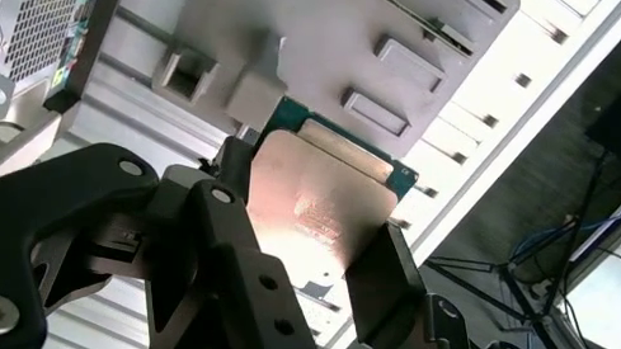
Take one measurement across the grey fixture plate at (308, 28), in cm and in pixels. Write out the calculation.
True size ≈ 22.8 cm
Edges: (184, 10), (482, 55)
Apparent size = √((482 − 184)² + (55 − 10)²) = 301 px
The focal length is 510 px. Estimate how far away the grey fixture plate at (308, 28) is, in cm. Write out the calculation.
Depth = focal length × true size / apparent size = 510 × 22.8 / 301 = 38.6 cm
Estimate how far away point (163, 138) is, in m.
0.444
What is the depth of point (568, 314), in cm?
118.5
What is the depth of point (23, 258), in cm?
7.3
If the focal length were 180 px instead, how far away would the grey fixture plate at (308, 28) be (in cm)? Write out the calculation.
Depth = focal length × true size / apparent size = 180 × 22.8 / 301 = 13.6 cm
